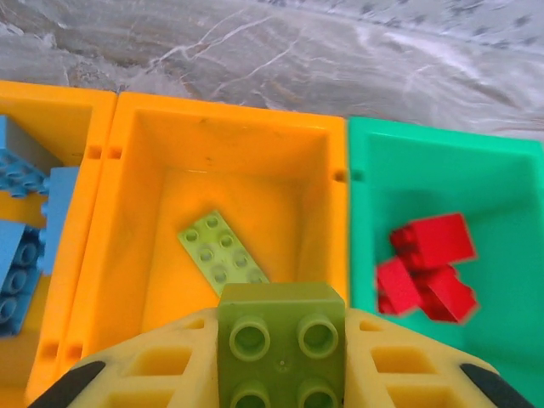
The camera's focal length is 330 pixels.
- Say the depth of the spot at (x=178, y=246).
- roughly 22.4cm
- Note to self: check how much farther the spot at (x=475, y=331) is from the camera than the spot at (x=306, y=144).
- roughly 3.0cm
- What's the front-to-back distance from the spot at (x=282, y=257) to the spot at (x=376, y=64), relative to the camera?
- roughly 6.2cm
- Find the depth of the spot at (x=197, y=269).
- roughly 22.2cm
- Depth of the spot at (x=200, y=93) from the viewer?
- roughly 26.3cm
- The spot at (x=306, y=144) from the spot at (x=282, y=257), distance?
- roughly 8.3cm
